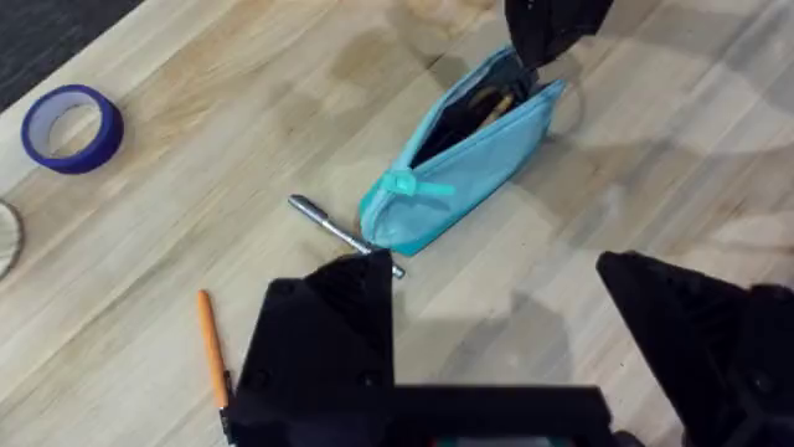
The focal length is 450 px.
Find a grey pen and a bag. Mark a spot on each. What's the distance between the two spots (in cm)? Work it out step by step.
Grey pen: pixel (313, 211), depth: about 45.5 cm
Bag: pixel (467, 149), depth: about 37.1 cm
Gap across the image: about 14.9 cm
Depth gap = 45.5 - 37.1 = 8.4 cm
Straight-line distance = sqrt(gap across the image^2 + depth gap^2) = sqrt(14.9^2 + 8.4^2) = 17.1 cm
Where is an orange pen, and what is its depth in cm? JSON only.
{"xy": [218, 374], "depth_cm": 42.3}
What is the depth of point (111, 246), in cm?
46.8
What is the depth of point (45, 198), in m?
0.486
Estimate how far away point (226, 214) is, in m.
0.471
